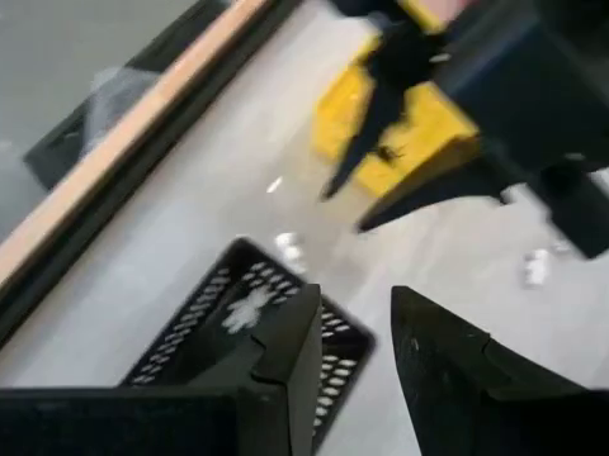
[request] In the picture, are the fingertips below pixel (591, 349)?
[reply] no
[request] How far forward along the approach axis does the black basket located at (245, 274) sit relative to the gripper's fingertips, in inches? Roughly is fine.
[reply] 6 in
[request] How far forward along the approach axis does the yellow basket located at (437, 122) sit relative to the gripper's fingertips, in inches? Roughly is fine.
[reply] 12 in
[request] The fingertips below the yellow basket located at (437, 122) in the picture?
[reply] yes
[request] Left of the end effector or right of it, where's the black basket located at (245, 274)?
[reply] left
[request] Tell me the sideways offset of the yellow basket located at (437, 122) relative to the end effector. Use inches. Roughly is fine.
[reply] 4 in right
